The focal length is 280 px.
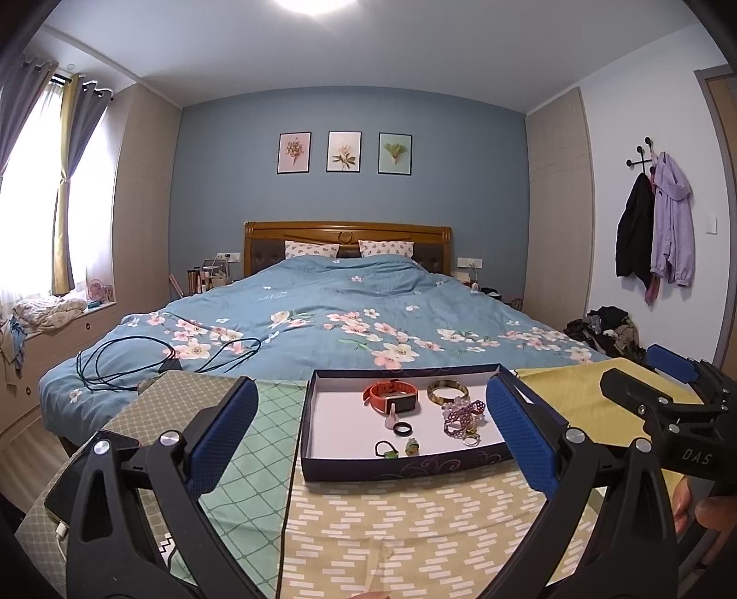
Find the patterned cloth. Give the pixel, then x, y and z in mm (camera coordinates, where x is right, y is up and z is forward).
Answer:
(405, 521), at (28, -185, 179)

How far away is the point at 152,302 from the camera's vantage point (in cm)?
210.2

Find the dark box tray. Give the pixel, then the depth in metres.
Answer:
(405, 466), 0.226 metres

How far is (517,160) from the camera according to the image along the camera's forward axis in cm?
234.2

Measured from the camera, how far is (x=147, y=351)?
1.975ft

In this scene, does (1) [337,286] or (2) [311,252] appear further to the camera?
(2) [311,252]

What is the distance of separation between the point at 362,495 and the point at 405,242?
225.0cm

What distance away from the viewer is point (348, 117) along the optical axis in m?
2.213

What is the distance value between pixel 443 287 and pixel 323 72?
2101mm

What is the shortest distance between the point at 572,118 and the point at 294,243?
103.12 inches

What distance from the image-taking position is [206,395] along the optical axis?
1.110 feet

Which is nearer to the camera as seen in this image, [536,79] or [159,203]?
[536,79]

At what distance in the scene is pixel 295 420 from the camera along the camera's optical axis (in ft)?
1.041

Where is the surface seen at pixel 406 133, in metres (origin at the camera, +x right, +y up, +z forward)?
(0.319, 1.488, 2.267)

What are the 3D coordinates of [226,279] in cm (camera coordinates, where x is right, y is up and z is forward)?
(-130.7, 15.8, 232.1)

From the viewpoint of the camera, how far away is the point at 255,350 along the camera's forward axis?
70.8 centimetres

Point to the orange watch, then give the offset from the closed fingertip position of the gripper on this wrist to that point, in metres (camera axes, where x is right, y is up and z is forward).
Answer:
(391, 399), offset (0.025, -0.092, 0.206)

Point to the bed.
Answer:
(350, 323)

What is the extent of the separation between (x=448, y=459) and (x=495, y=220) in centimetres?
264.0

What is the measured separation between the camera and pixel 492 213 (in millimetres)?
2441

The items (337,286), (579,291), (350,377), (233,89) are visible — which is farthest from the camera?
(233,89)
